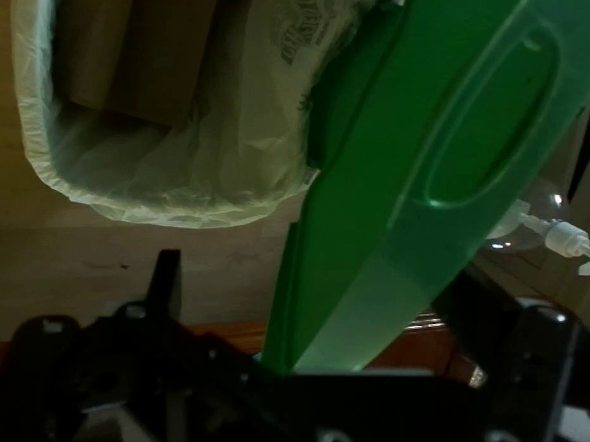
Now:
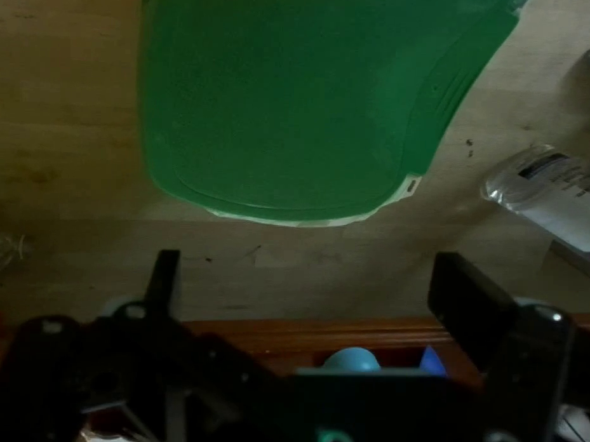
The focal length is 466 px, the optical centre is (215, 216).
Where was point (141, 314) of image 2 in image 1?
on the gripper
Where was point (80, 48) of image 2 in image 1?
out of view
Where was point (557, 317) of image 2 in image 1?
on the gripper
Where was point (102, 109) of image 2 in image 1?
out of view
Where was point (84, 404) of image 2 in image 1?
on the gripper
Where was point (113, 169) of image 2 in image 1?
[10, 174]
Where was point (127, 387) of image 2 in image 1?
on the gripper
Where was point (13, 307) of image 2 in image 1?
out of view
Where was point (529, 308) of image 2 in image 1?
on the gripper
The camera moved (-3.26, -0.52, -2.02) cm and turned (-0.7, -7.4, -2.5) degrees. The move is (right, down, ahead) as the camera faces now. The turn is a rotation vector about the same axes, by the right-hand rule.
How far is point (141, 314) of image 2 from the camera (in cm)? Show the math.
In image 1: it moves with the camera, so can't triangulate
Depth by eye ≈ 11.5 cm
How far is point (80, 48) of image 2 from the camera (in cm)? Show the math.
In image 1: out of view, so can't triangulate
Depth by eye ≈ 47.9 cm
